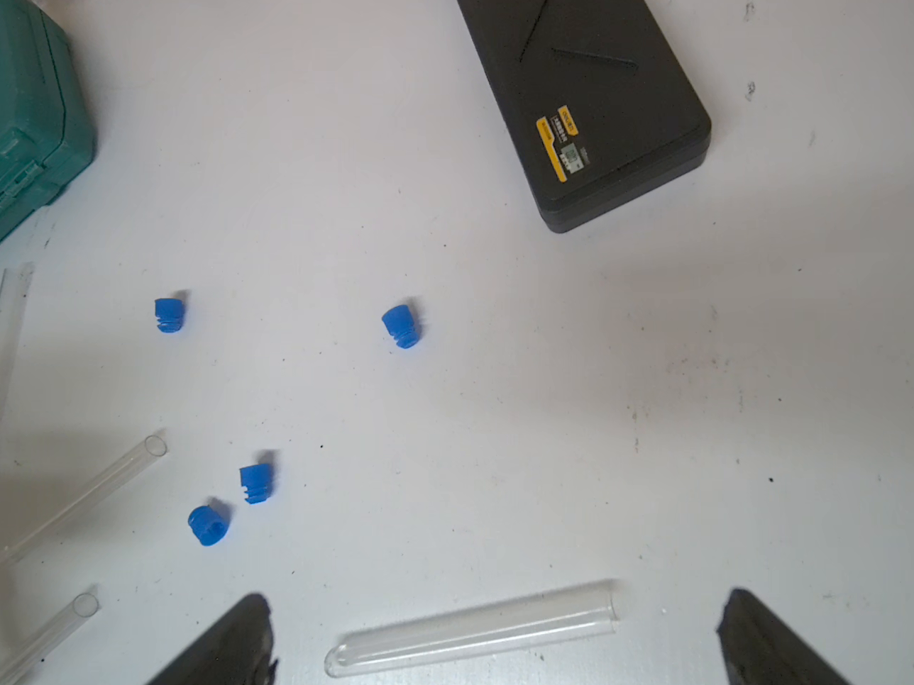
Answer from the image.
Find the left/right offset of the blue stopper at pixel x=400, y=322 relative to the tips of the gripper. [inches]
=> 2 in left.
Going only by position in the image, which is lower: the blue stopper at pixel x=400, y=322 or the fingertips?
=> The fingertips are lower in the image.
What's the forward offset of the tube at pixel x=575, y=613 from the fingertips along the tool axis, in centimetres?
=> Roughly 9 cm.
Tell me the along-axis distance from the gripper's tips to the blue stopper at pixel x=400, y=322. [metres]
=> 0.19 m in the pointing direction.
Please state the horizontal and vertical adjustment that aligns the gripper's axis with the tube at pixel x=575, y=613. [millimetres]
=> Move the gripper 42 mm right and 116 mm down.
